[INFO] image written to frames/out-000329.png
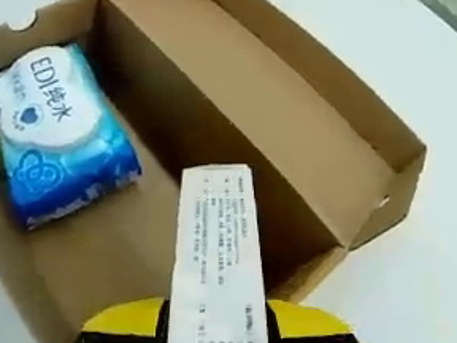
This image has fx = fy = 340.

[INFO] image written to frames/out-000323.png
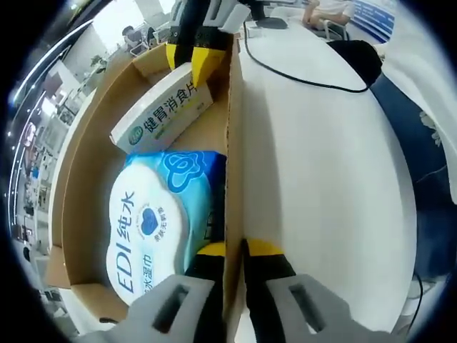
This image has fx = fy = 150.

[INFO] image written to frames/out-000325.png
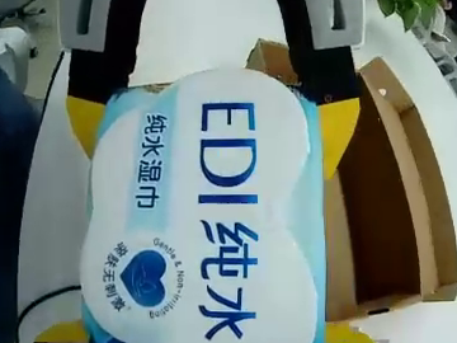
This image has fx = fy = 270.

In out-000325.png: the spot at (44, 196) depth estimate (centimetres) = 23.2
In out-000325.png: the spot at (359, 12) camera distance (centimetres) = 8.4
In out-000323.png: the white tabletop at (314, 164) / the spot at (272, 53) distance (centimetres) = 23.7
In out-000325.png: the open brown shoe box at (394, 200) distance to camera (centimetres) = 25.7
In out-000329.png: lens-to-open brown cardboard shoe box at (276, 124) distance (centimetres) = 22.9
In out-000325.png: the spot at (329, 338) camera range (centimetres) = 7.9
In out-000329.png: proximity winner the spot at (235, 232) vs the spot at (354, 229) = spot at (235, 232)
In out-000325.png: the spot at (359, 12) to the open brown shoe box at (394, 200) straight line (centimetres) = 23.6
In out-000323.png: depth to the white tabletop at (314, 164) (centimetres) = 13.5
